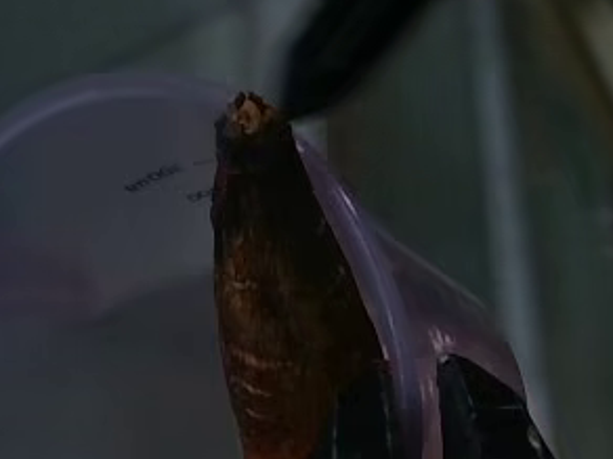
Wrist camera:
Find the depth of the point at column 217, row 133. -> Close to 5.1 in.
If I'm looking through this camera, how far away is the point at column 467, row 388? -> About 3.7 in from the camera.
Which of the point at column 234, row 24 or the point at column 301, row 216 is the shorter distance from the camera? -> It's the point at column 301, row 216.
The point at column 435, row 392 is how far from the camera? -> 4.0 in.
please estimate depth for the point at column 347, row 323 -> I'd estimate 4.7 in.
